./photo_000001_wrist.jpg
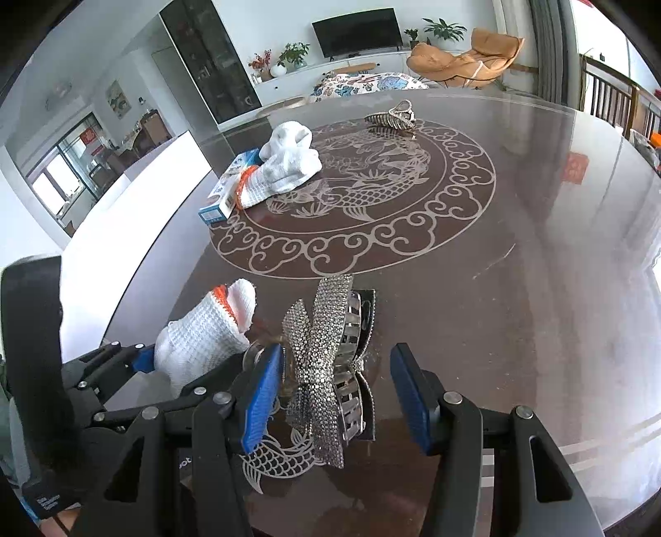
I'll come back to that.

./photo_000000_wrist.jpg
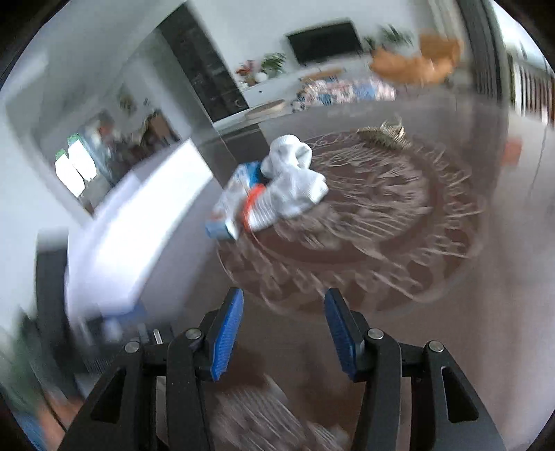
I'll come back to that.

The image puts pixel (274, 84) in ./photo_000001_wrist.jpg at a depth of 2.250 m.
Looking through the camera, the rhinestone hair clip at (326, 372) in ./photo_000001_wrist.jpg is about 0.102 m away.
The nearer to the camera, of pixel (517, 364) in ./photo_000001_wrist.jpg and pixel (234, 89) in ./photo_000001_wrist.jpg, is pixel (517, 364) in ./photo_000001_wrist.jpg.
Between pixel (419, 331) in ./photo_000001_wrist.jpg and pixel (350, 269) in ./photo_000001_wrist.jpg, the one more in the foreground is pixel (419, 331) in ./photo_000001_wrist.jpg.
